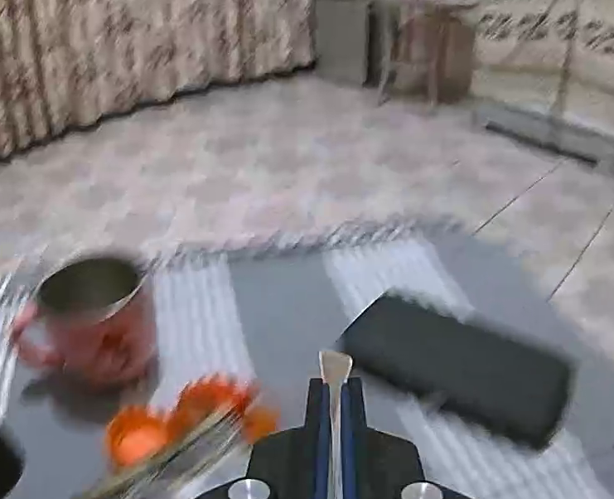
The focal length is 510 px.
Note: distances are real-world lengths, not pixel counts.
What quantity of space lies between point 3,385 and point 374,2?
2613 mm

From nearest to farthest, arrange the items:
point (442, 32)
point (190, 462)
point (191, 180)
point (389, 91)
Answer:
1. point (190, 462)
2. point (191, 180)
3. point (442, 32)
4. point (389, 91)

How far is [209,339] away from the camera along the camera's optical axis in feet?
1.20

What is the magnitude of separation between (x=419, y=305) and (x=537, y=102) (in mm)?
1881

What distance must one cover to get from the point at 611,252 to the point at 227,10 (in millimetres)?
2191

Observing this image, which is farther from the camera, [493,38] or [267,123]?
[267,123]

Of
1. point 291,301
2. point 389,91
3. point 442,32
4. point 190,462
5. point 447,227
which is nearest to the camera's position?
point 190,462

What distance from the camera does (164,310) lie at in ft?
1.29

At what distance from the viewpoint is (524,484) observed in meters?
0.25

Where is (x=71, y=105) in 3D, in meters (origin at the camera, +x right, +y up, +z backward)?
(-1.106, 0.677, -2.159)

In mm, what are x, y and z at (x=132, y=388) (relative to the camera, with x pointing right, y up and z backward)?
(-119, -93, -325)

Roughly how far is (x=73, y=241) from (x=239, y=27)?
1707 millimetres

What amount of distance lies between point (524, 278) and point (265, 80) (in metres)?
2.70

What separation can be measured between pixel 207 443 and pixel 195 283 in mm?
200

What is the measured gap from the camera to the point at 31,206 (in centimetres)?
163.0

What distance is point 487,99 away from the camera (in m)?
2.09

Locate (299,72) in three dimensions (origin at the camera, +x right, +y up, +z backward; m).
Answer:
(-0.053, 1.092, -3.038)

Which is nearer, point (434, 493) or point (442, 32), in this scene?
point (434, 493)

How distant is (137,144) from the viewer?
81.13 inches

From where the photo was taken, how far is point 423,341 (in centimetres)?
33.6

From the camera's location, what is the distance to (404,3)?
7.189ft

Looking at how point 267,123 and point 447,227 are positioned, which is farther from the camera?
point 267,123

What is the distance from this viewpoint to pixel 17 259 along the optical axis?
4.413 feet
